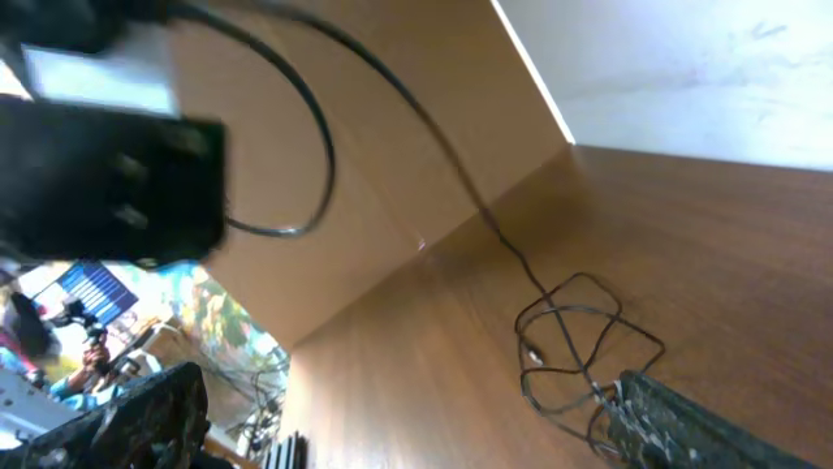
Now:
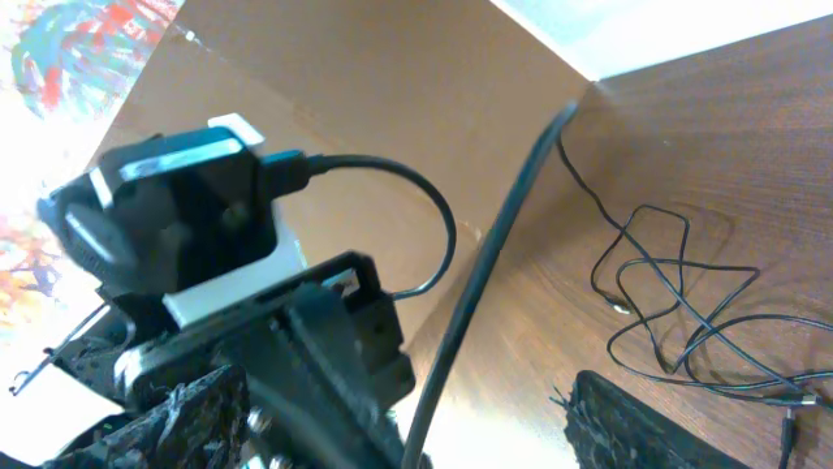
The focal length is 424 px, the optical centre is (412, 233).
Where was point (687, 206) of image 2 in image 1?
[618, 285]
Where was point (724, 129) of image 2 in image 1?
[669, 230]
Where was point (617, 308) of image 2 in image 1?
[532, 355]
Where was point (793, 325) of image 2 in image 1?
hidden
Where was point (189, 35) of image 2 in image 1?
out of view
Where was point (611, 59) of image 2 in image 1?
[593, 130]
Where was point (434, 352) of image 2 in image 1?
[343, 342]
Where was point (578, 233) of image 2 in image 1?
[516, 276]
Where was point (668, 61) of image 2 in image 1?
[640, 152]
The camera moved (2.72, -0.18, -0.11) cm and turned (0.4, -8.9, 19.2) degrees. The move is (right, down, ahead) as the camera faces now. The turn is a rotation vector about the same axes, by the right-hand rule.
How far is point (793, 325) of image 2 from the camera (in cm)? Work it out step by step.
In image 1: hidden, so can't triangulate
Estimated depth ≈ 31.4 cm
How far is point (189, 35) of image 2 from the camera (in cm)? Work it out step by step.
In image 1: out of view, so can't triangulate
Estimated depth ≈ 79.9 cm
